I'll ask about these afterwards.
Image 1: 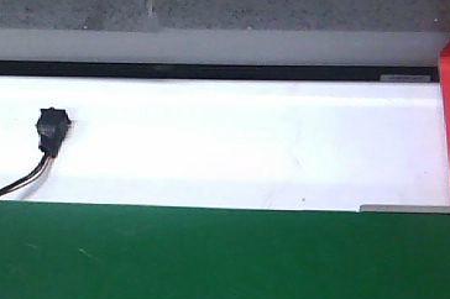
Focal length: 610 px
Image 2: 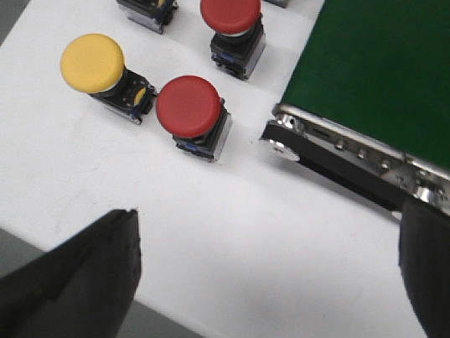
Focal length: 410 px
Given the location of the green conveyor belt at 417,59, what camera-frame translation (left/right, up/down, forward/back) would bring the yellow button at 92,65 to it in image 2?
7.8 in right; 0.2 in up; 0.1 in forward
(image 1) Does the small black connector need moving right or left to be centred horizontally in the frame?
Right
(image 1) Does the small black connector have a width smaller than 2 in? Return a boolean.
True
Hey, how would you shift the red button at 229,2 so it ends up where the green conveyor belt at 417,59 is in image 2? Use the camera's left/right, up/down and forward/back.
4.5 in right; 1.5 in down; 0.3 in back
